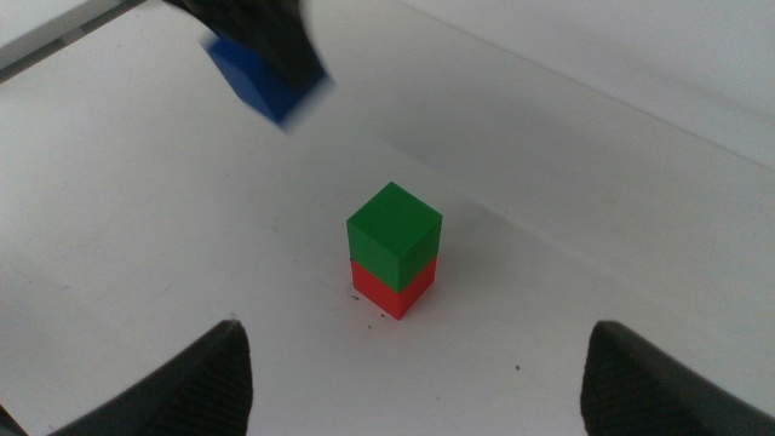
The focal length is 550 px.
Query: Tell the distance of the fingers tips to the green cube. (Unit: centimeters) A rough figure will do. Digits only.
Result: 27
